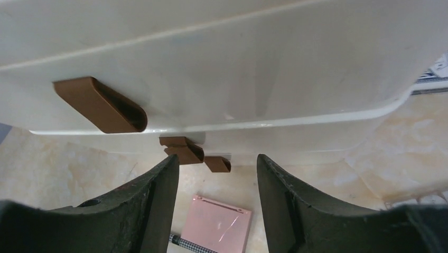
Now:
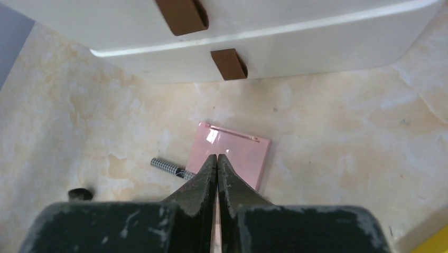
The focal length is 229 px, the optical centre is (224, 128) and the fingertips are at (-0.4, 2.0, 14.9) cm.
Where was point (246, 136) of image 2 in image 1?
[233, 208]
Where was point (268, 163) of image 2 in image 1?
[250, 230]
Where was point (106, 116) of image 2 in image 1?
[105, 185]
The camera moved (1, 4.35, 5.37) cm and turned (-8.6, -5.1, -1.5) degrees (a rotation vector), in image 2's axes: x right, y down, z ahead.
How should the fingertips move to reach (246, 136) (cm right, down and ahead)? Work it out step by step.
Match in image 1: (233, 208)
Lens distortion: small
With the camera's turn undone = (233, 208) rotated by (8.6, 5.1, 1.5) degrees = (251, 172)
Shift in y = 172 - 136 = 36 px
Pixels from centre = 172 - 128 = 44 px
Depth = (focal length * move down - pixels from centre * move ahead) / shift = (229 * 4.35 - 44 * 5.37) / 36 = (996.15 - 236.28) / 36 = 759.87 / 36 = 21.1 cm
Right of the camera = (x - centre x) * depth / focal length = (246 - 224) * 21.1 / 229 = 2.0 cm
Down from the camera = (y - centre y) * depth / focal length = (136 - 128) * 21.1 / 229 = 0.7 cm
Offset = (right, down, depth) - fingertips = (2.0, 0.7, 21.1) - (-0.4, 2.0, 14.9) = (2.4, -1.3, 6.2) cm
Between the fingers? no
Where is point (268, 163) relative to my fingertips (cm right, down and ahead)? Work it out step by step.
Match in image 1: (250, 230)
Lens distortion: small
With the camera's turn undone = (250, 230) rotated by (8.6, 5.1, 1.5) degrees = (267, 193)
Shift in y = 193 - 163 = 30 px
Pixels from centre = 193 - 128 = 65 px
Depth = (focal length * move down - pixels from centre * move ahead) / shift = (229 * 4.35 - 65 * 5.37) / 30 = (996.15 - 349.05) / 30 = 647.1 / 30 = 21.6 cm
Right of the camera = (x - centre x) * depth / focal length = (268 - 224) * 21.6 / 229 = 4.2 cm
Down from the camera = (y - centre y) * depth / focal length = (163 - 128) * 21.6 / 229 = 3.3 cm
Offset = (right, down, depth) - fingertips = (4.2, 3.3, 21.6) - (-0.4, 2.0, 14.9) = (4.6, 1.3, 6.7) cm
Between the fingers? no
